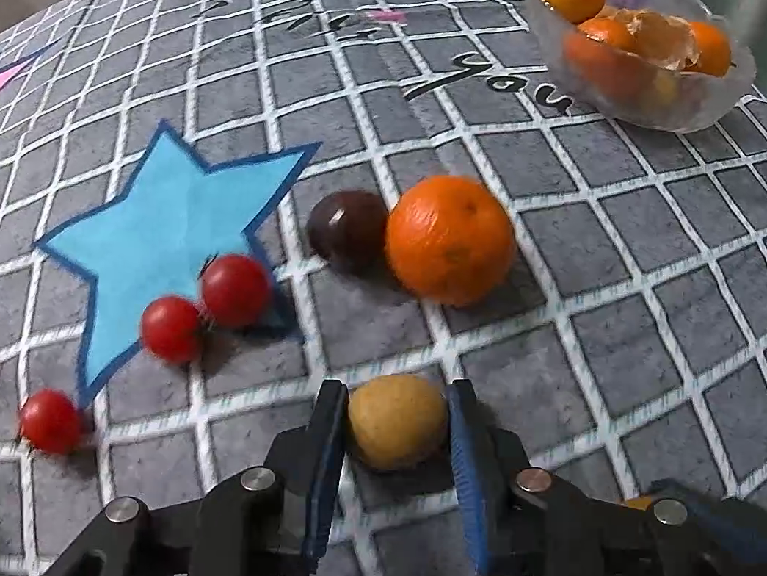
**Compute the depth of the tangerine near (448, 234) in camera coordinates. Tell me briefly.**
Looks like 4.8 inches.

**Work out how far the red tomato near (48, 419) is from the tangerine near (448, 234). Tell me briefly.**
Roughly 5.3 inches.

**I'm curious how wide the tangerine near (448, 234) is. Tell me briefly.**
Probably around 1.4 inches.

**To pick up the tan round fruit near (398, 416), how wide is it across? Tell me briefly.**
Around 0.9 inches, I'd say.

